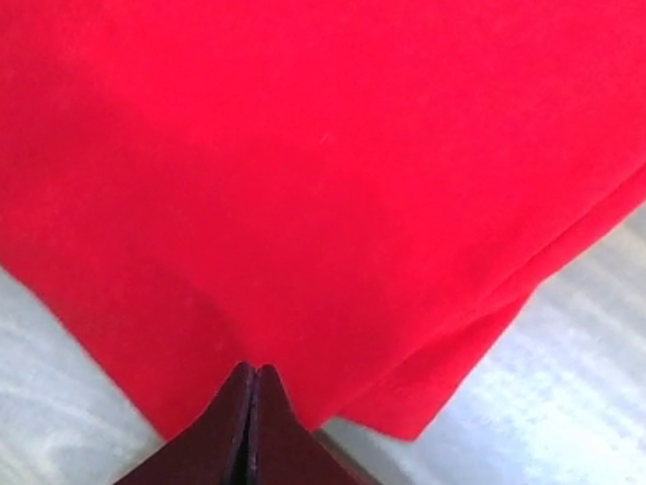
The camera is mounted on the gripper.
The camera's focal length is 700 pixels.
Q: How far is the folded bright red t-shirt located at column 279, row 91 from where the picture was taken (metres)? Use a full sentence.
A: From the viewpoint of this photo, the folded bright red t-shirt located at column 279, row 91 is 0.162 metres away.
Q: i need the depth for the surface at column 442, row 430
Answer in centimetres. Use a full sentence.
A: The z-distance from the camera to the surface at column 442, row 430 is 19.5 centimetres.
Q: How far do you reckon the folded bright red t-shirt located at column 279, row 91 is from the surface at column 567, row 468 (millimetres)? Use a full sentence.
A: The actual distance between the folded bright red t-shirt located at column 279, row 91 and the surface at column 567, row 468 is close to 133 millimetres.
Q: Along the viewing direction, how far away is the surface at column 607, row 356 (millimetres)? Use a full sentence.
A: Seen from the camera, the surface at column 607, row 356 lies at a depth of 198 millimetres.
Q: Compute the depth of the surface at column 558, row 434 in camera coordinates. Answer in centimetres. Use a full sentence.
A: Along the camera's viewing axis, the surface at column 558, row 434 is 19.8 centimetres out.
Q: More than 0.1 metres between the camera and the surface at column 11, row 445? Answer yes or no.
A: yes
